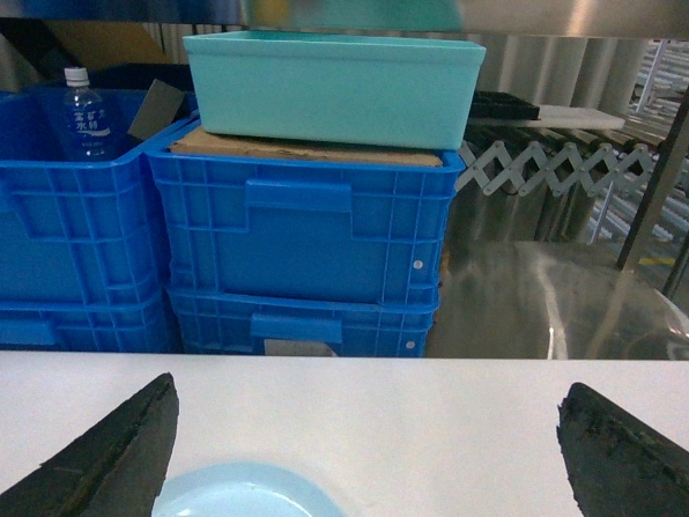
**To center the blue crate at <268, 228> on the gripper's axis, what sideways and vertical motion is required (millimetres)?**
left: 75; down: 120

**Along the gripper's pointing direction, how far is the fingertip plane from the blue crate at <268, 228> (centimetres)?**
37.0

